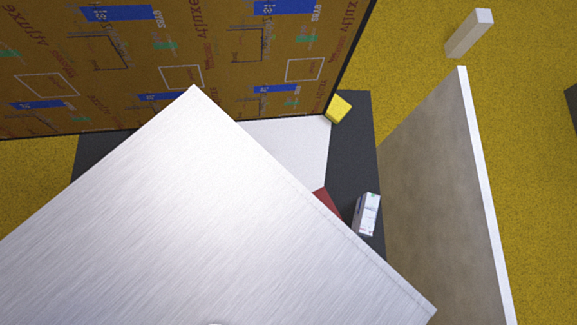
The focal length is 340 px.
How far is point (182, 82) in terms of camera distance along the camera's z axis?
48.8 centimetres

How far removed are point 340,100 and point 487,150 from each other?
1.098m

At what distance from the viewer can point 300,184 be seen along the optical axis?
11.08 inches

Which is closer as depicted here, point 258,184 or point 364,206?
point 258,184

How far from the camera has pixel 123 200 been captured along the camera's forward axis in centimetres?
26.4

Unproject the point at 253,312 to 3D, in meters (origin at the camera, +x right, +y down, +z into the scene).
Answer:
(-0.026, 0.111, 0.248)

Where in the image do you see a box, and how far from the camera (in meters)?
(365, 215), 0.675 meters

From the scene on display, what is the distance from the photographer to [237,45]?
424mm

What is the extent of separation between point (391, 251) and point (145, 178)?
1003 mm

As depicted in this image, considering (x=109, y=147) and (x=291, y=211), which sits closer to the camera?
(x=291, y=211)

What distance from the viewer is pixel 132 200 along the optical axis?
0.265 metres

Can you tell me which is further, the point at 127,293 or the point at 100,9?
the point at 100,9

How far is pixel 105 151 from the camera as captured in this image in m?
0.733

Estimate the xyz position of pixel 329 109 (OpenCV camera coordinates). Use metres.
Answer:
(0.097, -0.125, 0.792)

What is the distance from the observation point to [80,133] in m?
0.599

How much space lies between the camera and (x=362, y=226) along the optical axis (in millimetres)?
668

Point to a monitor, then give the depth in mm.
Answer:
[165, 55], 423 mm

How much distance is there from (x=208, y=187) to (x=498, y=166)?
1622mm

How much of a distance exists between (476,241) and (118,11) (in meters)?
0.731
